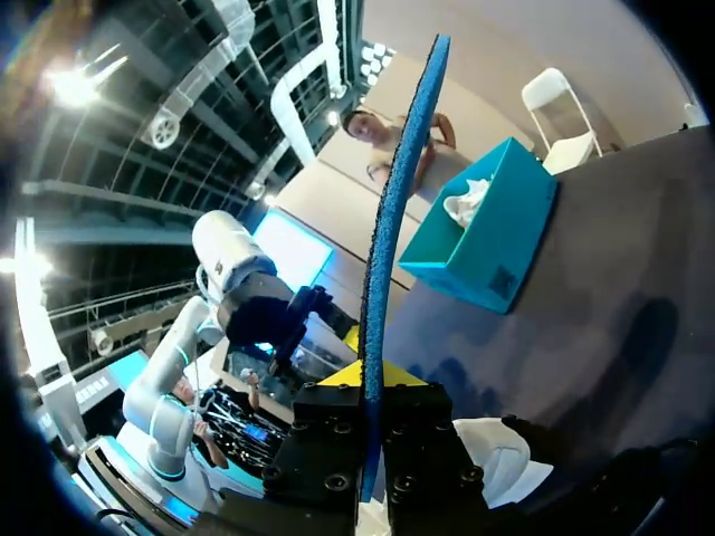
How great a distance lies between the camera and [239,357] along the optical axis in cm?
221.7

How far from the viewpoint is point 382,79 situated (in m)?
1.816

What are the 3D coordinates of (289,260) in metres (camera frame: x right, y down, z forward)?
(-0.669, -0.112, 1.799)

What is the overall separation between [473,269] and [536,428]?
239 mm

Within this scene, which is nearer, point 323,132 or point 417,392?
point 417,392

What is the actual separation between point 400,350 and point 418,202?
69.64 inches

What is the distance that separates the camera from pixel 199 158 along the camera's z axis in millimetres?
3103

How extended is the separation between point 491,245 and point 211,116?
462.1cm

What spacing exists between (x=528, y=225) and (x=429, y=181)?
85.6cm

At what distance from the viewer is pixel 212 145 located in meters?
3.206

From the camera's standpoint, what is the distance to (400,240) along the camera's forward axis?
210.3cm

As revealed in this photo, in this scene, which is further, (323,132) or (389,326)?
(323,132)

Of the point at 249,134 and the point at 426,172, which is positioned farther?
the point at 249,134

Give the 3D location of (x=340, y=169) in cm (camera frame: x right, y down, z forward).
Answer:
(-32.6, -103.0, 211.7)

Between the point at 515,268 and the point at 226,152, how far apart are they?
527.6cm

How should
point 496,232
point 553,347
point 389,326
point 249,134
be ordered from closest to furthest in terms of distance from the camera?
1. point 553,347
2. point 496,232
3. point 389,326
4. point 249,134

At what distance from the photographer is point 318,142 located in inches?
202.68

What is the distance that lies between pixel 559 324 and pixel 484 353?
0.140m

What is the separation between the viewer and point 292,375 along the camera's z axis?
0.270 metres

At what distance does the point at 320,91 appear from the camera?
13.915ft

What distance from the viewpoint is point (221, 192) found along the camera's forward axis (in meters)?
4.351

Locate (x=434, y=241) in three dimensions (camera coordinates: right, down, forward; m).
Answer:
(0.183, -0.100, 0.694)

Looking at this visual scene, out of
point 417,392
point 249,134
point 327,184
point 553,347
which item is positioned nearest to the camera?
point 417,392
